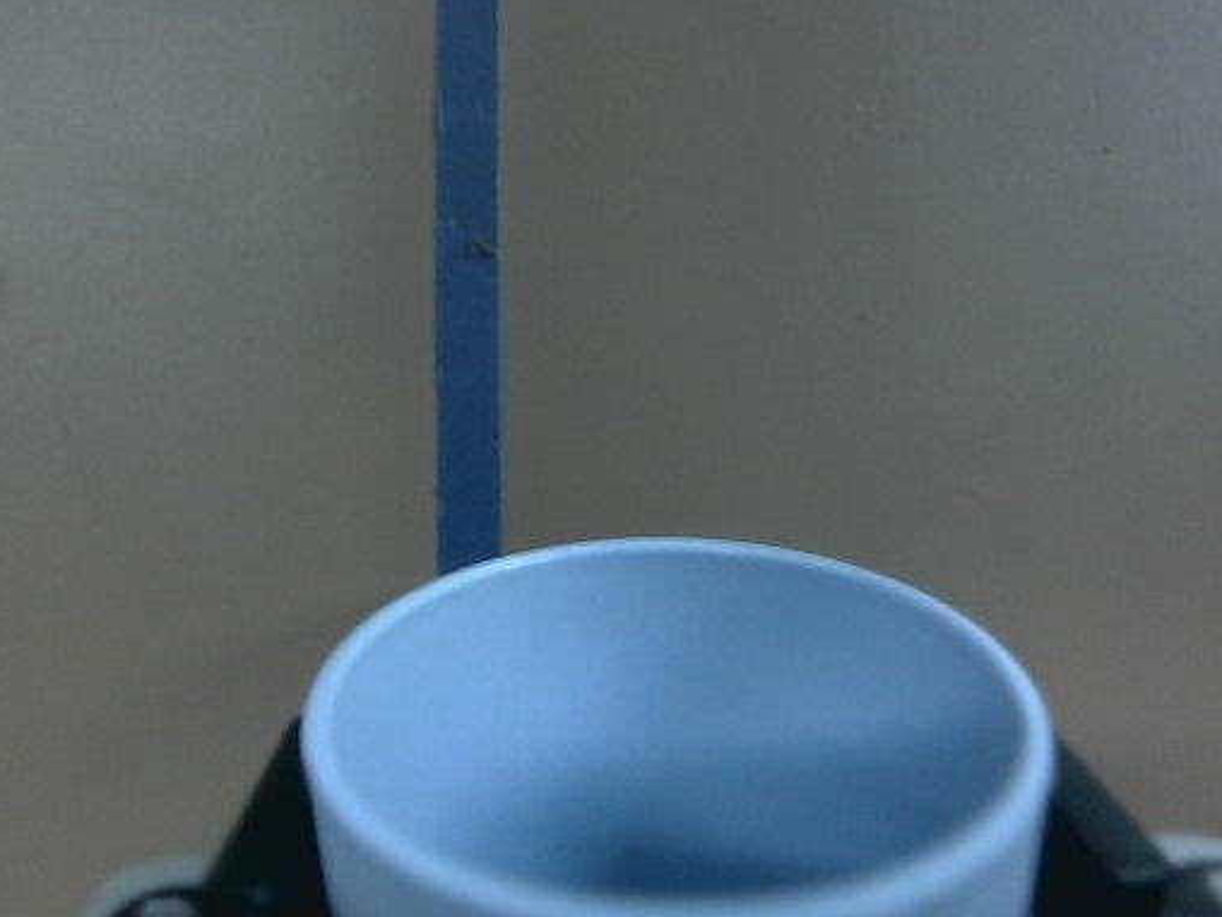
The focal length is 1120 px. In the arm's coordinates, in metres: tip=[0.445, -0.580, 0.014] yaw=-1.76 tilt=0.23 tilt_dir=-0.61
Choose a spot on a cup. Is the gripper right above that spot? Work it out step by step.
Cup: at (602, 725)
Going straight down, the gripper lands at: (656, 745)
Gap right in the picture ~ -0.008 m
Gap up in the picture ~ 0.007 m
Picture right, in the arm's axes = (cos(yaw), sin(yaw)) = (cos(-1.76), sin(-1.76)) = (-0.188, -0.982)
Picture up, in the arm's axes = (-sin(yaw), cos(yaw)) = (0.982, -0.188)
Move = gap right * picture right + gap up * picture up = -0.008 * (-0.188, -0.982) + 0.007 * (0.982, -0.188) = (0.008, 0.007) m
Goal = tip + move = (0.445, -0.580) + (0.008, 0.007) = (0.453, -0.573) m
Length of the move = sqrt(0.008**2 + 0.007**2) = 0.011 m
Lined up (within 0.02 m)? 0.011 < 0.02, so yes
